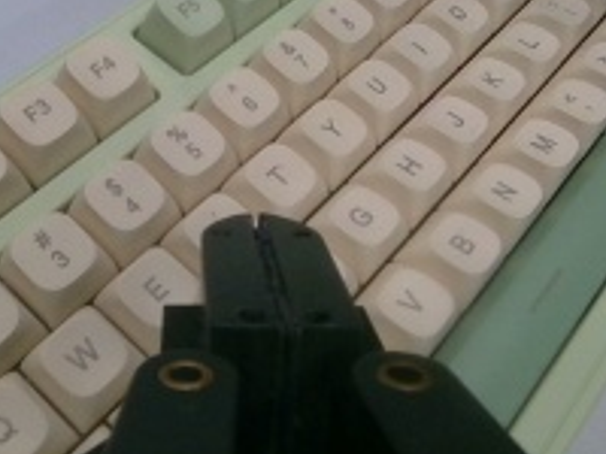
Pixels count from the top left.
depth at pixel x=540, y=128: 16.9 cm.
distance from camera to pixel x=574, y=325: 14.4 cm.
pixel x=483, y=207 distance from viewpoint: 15.2 cm.
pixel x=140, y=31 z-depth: 16.1 cm.
